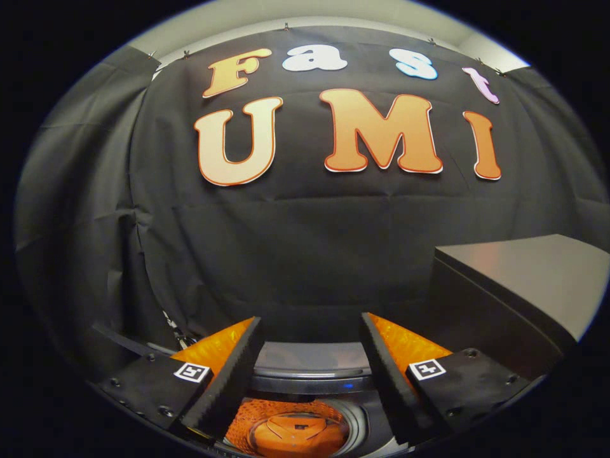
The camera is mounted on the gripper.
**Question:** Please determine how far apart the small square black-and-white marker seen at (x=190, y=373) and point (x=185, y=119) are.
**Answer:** 90 centimeters

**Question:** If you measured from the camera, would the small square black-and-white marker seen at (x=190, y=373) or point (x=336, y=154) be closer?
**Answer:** the small square black-and-white marker seen at (x=190, y=373)

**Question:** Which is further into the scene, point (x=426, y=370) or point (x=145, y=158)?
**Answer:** point (x=145, y=158)

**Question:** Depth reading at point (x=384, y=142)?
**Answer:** 54 centimeters

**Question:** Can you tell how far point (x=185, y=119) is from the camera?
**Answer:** 61 centimeters

